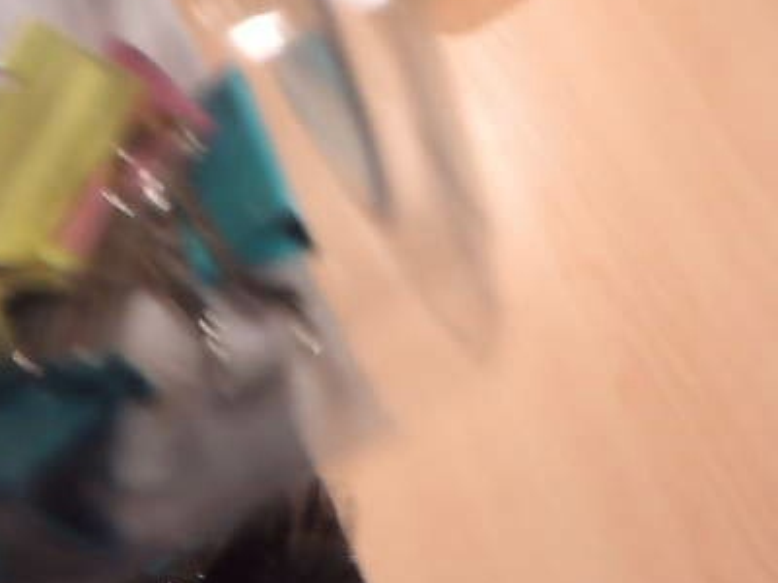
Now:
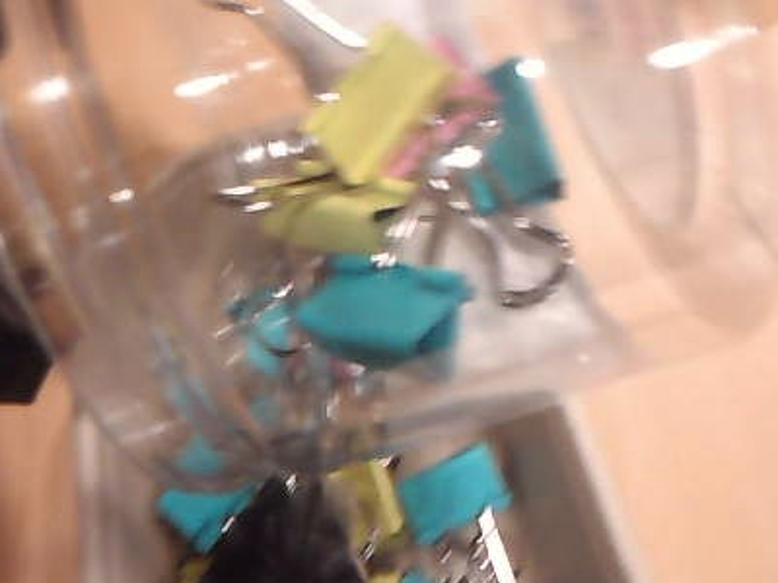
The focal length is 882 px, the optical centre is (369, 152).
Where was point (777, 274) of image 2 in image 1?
[487, 263]
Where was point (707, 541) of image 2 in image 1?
[427, 526]
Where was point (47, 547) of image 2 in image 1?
out of view
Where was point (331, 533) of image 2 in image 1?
on the gripper
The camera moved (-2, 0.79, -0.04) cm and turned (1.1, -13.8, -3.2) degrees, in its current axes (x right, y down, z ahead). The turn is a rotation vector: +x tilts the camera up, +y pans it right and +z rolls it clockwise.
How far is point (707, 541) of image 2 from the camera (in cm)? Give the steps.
In image 1: (427, 526)
Lens distortion: small
Corrected for the turn = (427, 526) rotated by (-1.1, 13.8, 3.2) degrees = (626, 572)
Shift in x = 626 − 707 = -81 px
Pixels from centre = 626 − 369 = 257 px
Depth = (focal length × move right − pixels from centre × move ahead) / shift = (882 × (-2) − 257 × (-0.04)) / (-81) = (-1764 − (-10.28)) / (-81) = -1753.72 / (-81) = 21.7 cm
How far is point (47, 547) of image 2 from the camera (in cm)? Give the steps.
In image 1: out of view, so can't triangulate
Estimated depth ≈ 24.2 cm
